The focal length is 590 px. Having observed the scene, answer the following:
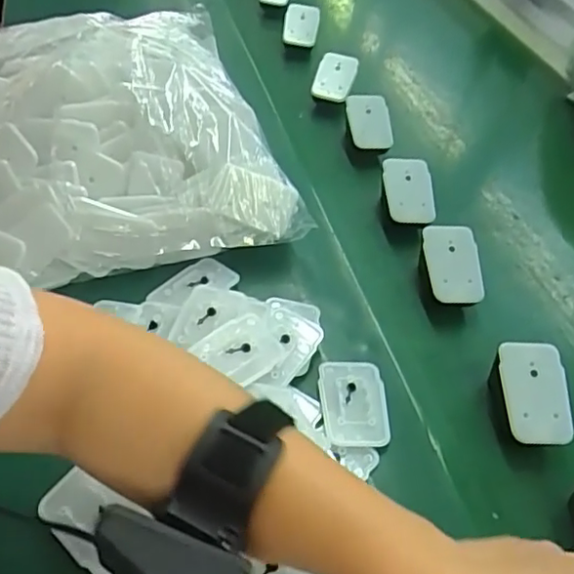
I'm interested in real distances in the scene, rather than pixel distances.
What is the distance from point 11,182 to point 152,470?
0.29 meters

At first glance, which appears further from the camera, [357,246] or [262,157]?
[357,246]

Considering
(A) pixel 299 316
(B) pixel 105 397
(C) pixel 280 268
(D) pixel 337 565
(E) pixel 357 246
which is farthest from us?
(E) pixel 357 246

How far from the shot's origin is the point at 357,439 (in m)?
0.38

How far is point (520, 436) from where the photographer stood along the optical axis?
0.38 meters

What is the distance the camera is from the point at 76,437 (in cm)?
27.2

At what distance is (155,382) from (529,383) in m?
0.25

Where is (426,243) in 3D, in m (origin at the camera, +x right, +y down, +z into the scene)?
(0.111, -0.035, 0.471)

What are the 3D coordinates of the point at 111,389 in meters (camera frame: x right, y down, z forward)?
(-0.080, 0.047, 0.268)

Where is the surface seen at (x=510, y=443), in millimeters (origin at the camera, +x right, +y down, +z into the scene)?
(153, 108, 404)

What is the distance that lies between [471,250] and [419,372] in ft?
0.34

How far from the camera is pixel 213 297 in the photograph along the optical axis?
436 millimetres

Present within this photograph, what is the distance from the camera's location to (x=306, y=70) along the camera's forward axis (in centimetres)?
70.1

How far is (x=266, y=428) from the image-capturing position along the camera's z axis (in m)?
0.26

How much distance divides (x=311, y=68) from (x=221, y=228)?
0.32m

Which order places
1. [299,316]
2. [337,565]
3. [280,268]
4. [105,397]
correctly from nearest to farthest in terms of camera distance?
[337,565] < [105,397] < [299,316] < [280,268]

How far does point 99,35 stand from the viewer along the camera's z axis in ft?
1.75

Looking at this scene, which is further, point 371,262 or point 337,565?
point 371,262

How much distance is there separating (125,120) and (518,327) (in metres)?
0.36

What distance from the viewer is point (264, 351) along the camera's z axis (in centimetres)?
41.1

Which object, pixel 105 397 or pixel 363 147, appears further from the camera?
pixel 363 147

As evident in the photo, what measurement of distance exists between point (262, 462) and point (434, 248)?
0.27m

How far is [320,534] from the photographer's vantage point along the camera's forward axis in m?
0.24
